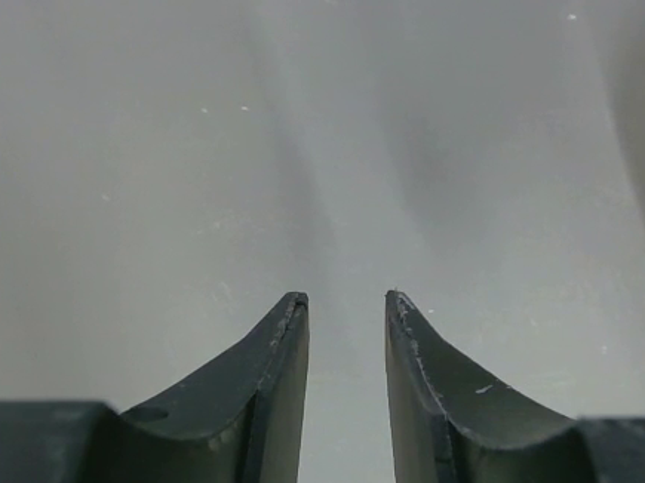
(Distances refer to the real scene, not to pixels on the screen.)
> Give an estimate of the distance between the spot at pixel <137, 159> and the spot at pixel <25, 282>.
Around 74 mm, point to point.
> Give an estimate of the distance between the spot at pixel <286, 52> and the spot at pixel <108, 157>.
Around 79 mm, point to point.
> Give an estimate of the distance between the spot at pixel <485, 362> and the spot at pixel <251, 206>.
Around 103 mm, point to point.
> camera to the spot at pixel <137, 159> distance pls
That's 216 mm.
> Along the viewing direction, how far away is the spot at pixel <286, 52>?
Its depth is about 196 mm.
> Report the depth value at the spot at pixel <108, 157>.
Looks like 218 mm.
